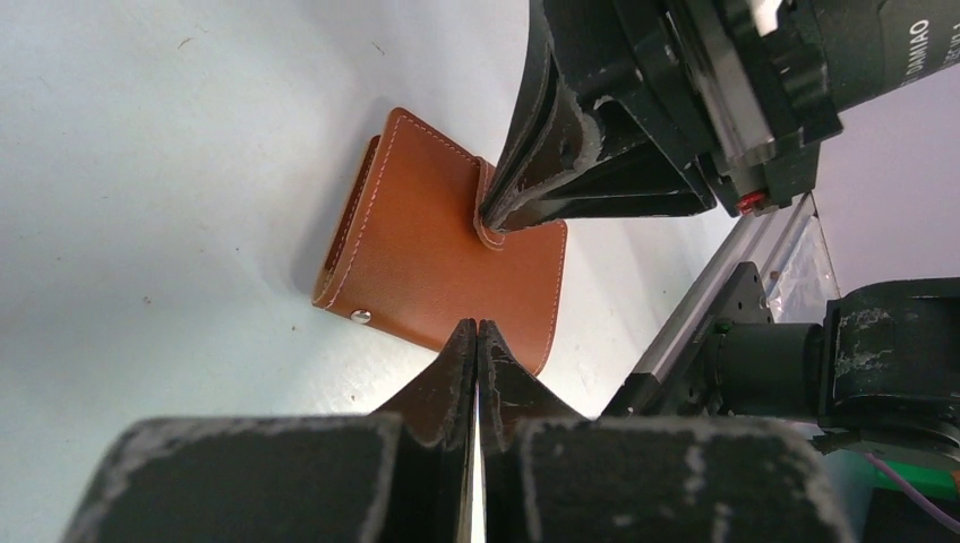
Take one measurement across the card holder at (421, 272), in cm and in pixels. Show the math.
Actual size: about 8.0 cm
Opposite edges: (422, 345), (490, 165)
Size in the image = sqrt((490 - 422)^2 + (345 - 165)^2) = 192 px
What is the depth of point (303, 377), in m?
0.165
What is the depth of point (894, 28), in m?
0.085
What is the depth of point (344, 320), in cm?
17.6
